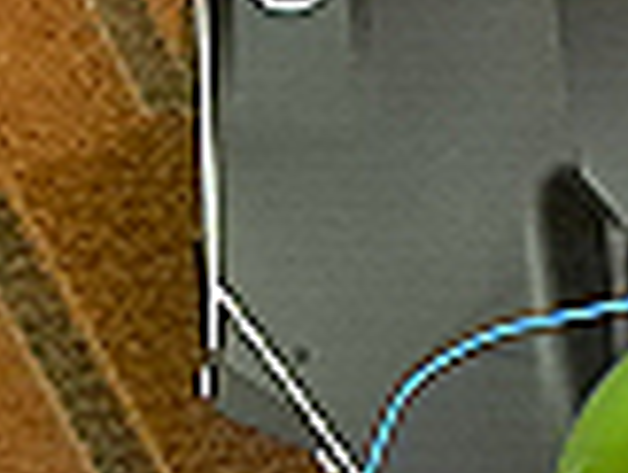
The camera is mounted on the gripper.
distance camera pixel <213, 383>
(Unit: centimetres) 40.3
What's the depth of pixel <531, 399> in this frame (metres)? 0.399
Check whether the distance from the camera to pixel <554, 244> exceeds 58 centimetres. No
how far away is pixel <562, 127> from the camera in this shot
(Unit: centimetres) 43.7
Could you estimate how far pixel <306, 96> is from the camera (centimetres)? 44.1
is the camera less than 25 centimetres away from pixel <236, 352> No
